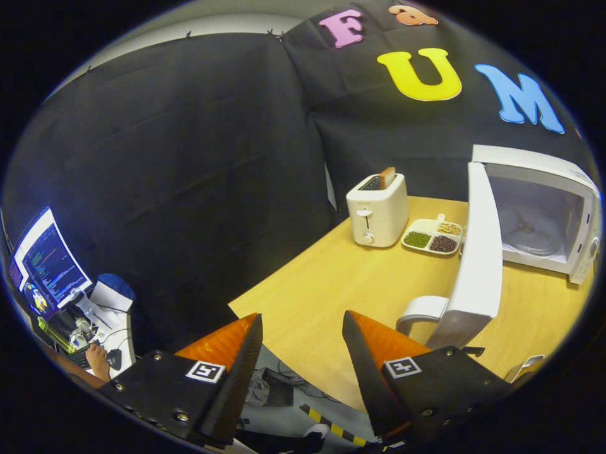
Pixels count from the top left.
What's the depth of the spot at pixel (250, 234) in this frame?
33.5 inches
Need the closer of the spot at pixel (204, 269) and the wooden table at (334, 290) to the camera.
the wooden table at (334, 290)
What's the camera depth reading for the spot at pixel (404, 296)?
14.1 inches
Compared with the spot at pixel (214, 339), is the spot at pixel (286, 306) closer to the camera? True or false?
false
Which of the spot at pixel (420, 251) or the spot at pixel (190, 151) is the shorter distance from the camera?
the spot at pixel (420, 251)
At what distance from the camera does the white toaster at (377, 211) appear?
18.9 inches
Distance between the white toaster at (377, 211) and the wooden table at (334, 290) please
9.3 inches
